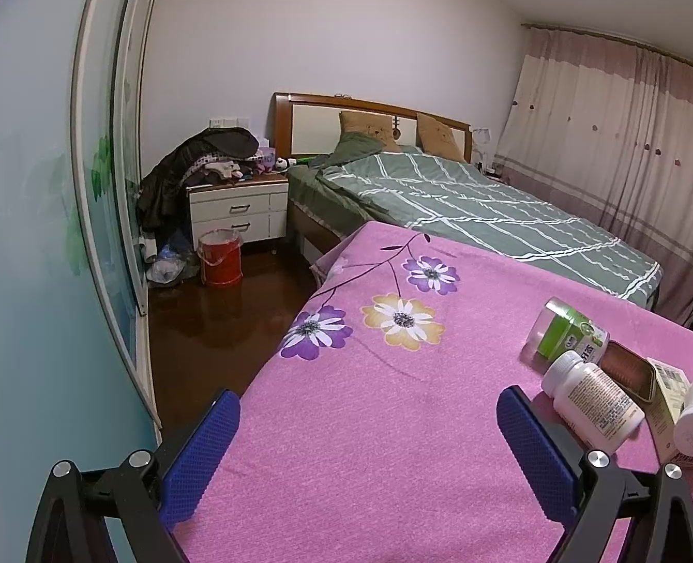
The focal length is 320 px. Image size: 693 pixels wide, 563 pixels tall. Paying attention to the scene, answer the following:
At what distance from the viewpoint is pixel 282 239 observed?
1.976 metres

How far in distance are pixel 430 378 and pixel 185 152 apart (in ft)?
5.730

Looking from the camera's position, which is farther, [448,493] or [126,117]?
[126,117]

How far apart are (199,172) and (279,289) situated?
775 millimetres

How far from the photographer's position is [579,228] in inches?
62.14

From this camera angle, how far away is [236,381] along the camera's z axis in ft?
3.630

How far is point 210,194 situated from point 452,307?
157.4cm

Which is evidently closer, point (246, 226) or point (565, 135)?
point (246, 226)

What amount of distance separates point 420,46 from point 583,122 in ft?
5.568

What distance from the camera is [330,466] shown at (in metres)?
0.150

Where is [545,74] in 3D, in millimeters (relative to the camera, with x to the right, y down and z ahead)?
(2011, -2230, 2307)

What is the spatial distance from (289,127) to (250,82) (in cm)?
42.9

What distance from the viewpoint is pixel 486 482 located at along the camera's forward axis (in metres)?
0.142

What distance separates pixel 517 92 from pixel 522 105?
0.168 metres

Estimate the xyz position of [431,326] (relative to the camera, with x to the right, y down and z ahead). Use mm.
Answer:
(74, 39, 270)

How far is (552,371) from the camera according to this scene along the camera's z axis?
7.53 inches

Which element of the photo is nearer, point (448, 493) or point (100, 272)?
point (448, 493)

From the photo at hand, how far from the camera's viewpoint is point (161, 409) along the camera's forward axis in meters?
0.931

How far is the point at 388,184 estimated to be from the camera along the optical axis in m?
1.562

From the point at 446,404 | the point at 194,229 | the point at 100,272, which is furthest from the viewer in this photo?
the point at 194,229

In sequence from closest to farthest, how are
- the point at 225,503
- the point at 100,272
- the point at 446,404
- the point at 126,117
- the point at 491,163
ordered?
the point at 225,503 < the point at 446,404 < the point at 100,272 < the point at 126,117 < the point at 491,163

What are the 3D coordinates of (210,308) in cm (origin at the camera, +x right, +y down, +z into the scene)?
(-67.0, 12.5, 145.8)

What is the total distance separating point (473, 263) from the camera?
1.188 feet
